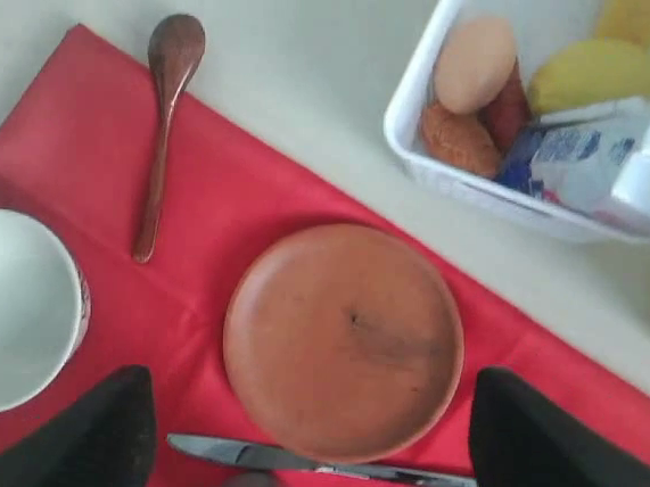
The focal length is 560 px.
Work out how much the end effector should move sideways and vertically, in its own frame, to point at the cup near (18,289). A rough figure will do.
Left by 21 cm, down by 9 cm.

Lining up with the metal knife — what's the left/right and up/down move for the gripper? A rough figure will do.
Left by 4 cm, down by 18 cm.

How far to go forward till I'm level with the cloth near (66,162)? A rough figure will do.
31 cm.

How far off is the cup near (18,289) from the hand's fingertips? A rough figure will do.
35 cm.

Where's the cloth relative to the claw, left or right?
Left.

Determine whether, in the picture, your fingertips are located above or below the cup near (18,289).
Below.

